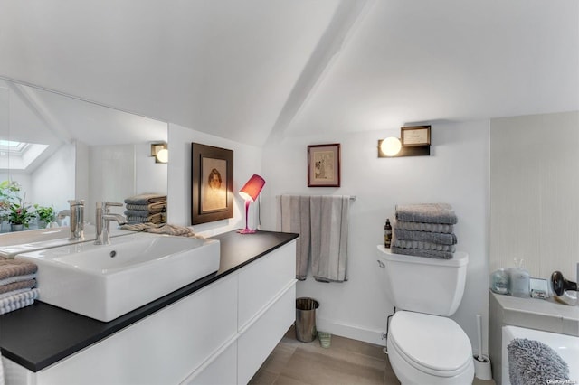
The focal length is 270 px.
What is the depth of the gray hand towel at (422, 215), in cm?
171.7
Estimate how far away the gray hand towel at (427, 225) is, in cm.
172.0
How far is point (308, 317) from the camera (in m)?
2.162
